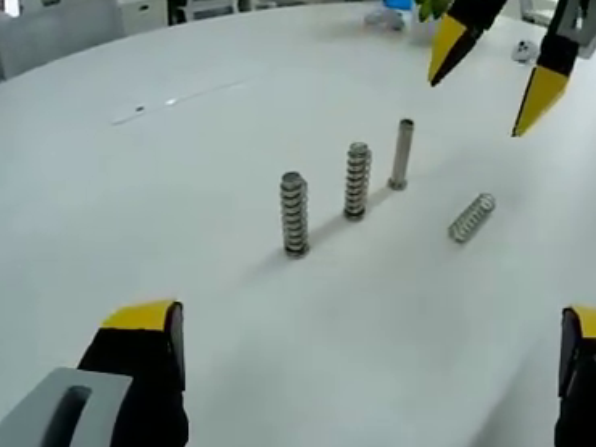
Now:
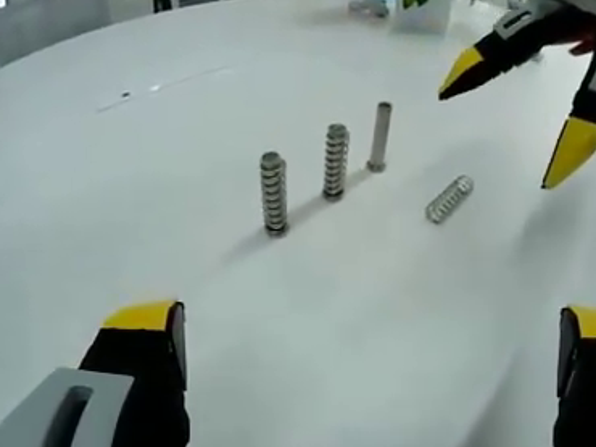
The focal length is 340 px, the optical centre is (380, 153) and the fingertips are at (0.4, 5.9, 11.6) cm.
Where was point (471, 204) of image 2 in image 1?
[493, 222]
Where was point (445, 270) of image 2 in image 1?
[468, 291]
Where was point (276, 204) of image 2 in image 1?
[296, 225]
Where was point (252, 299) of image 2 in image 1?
[270, 322]
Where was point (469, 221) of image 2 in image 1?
[491, 240]
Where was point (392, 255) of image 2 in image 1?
[415, 277]
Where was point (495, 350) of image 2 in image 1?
[506, 363]
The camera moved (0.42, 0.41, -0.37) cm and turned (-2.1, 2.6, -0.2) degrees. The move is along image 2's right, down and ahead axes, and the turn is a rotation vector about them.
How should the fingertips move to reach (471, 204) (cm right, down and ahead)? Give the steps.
Same point in image 1: (493, 222)
Lens distortion: small
Without the rotation = (493, 222) rotated by (2.1, -2.6, 0.2) degrees = (475, 209)
Shift in y = 209 - 204 = 5 px, too small to triangulate
Depth by eye ≈ 26.6 cm
Right of the camera ≈ 7.3 cm
Down from the camera ≈ 4.2 cm
From the fingertips = (right, down, depth) - fingertips = (7.3, 4.2, 26.6) - (0.4, 5.9, 11.6) = (6.9, -1.7, 15.0) cm
Between the fingers? no
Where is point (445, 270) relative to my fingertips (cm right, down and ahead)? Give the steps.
Same point in image 1: (468, 291)
Lens distortion: too large to triangulate
Depth by eye ≈ 20.6 cm
Right of the camera ≈ 4.1 cm
Down from the camera ≈ 7.5 cm
From the fingertips = (right, down, depth) - fingertips = (4.1, 7.5, 20.6) - (0.4, 5.9, 11.6) = (3.7, 1.6, 9.0) cm
Between the fingers? no
